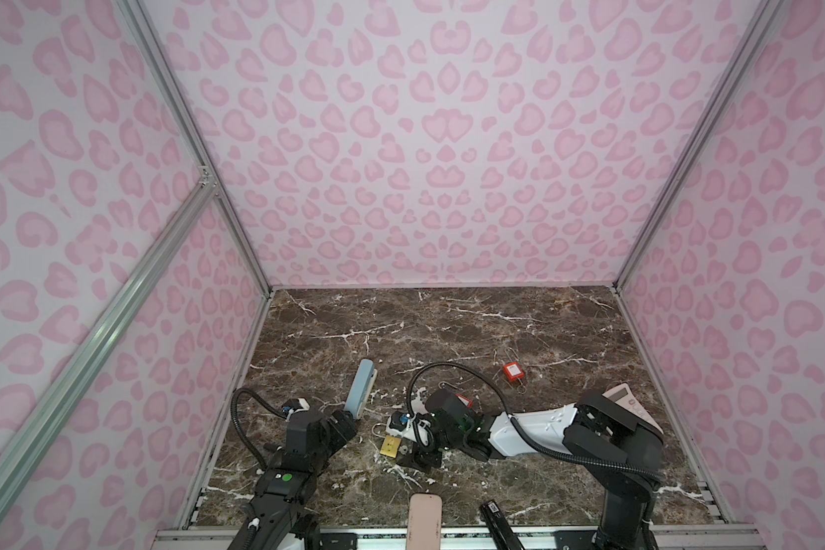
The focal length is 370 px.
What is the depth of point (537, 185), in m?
1.002
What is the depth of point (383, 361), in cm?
104.7
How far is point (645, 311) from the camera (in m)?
1.156
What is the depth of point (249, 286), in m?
1.194
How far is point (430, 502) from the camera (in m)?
0.790
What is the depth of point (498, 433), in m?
0.637
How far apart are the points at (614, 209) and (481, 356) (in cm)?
56.5
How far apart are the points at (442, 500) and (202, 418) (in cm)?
62.9
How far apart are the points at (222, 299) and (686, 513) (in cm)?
124.1
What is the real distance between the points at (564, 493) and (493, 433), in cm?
32.3
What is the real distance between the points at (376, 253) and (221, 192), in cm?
44.5
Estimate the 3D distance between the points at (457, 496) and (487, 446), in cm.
22.9
